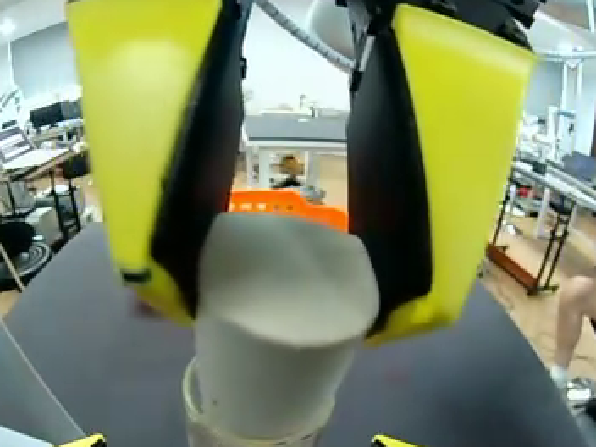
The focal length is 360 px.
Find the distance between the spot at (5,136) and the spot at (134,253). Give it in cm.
approx. 229.0 centimeters
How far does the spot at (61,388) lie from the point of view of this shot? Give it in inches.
approx. 10.1 inches
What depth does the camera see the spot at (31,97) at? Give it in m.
approx. 4.524 meters
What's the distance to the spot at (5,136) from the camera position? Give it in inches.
approx. 61.5 inches
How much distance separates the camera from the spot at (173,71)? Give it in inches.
approx. 2.7 inches
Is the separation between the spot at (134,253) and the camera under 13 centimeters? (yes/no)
yes
